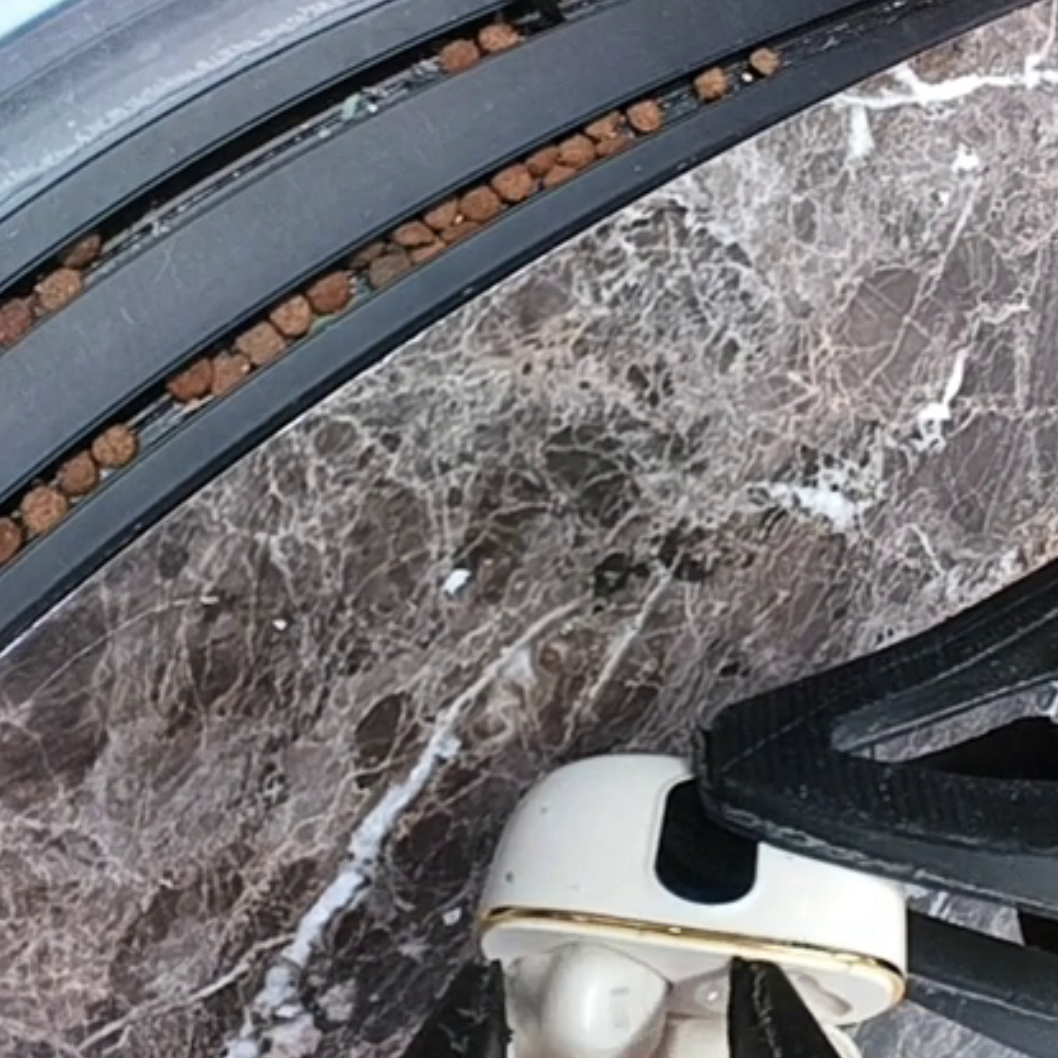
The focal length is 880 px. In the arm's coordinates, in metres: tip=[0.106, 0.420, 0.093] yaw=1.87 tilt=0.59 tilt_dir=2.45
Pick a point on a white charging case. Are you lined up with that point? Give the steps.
White charging case: pixel (615, 959)
Where the gripper would land: (618, 1003)
Offset right in the picture ≈ 0.001 m
Offset up in the picture ≈ 0.005 m
Picture right, in the arm's axes = (cos(yaw), sin(yaw)) = (cos(1.87), sin(1.87)) = (-0.295, 0.956)
Picture up, in the arm's axes = (-sin(yaw), cos(yaw)) = (-0.956, -0.295)
Move = offset right × picture right + offset up × picture up = 0.001 × (-0.295, 0.956) + 0.005 × (-0.956, -0.295) = (-0.005, -0.001) m
Goal = tip + move = (0.106, 0.420) + (-0.005, -0.001) = (0.101, 0.419) m
Distance to move = √((-0.005)² + (-0.001)²) = 0.005 m
Lined up (within 0.02 m)? 0.005 < 0.02, so yes
